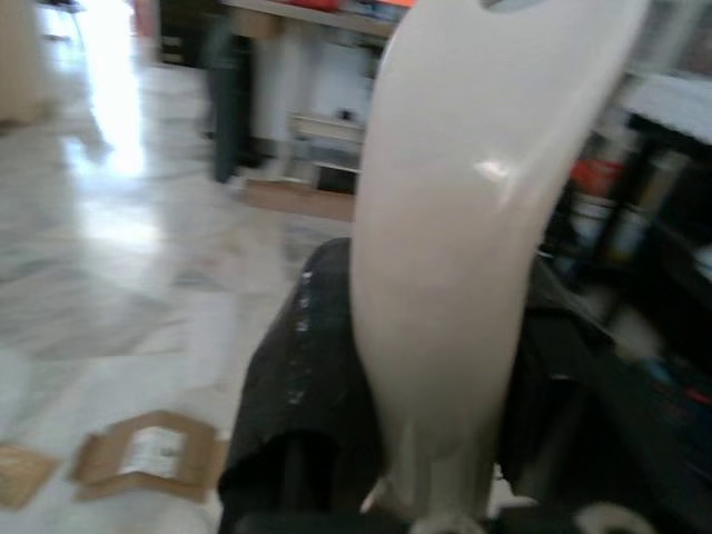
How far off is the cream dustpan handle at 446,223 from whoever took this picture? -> 83 mm
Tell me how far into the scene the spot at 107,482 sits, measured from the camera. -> 792 mm
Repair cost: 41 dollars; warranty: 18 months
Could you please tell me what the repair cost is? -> The repair cost is 41 dollars.
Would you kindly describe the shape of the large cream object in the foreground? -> It is long and gently curved, widening towards the top.
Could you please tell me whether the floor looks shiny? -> Yes, it does.
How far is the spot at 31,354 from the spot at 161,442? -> 416 mm
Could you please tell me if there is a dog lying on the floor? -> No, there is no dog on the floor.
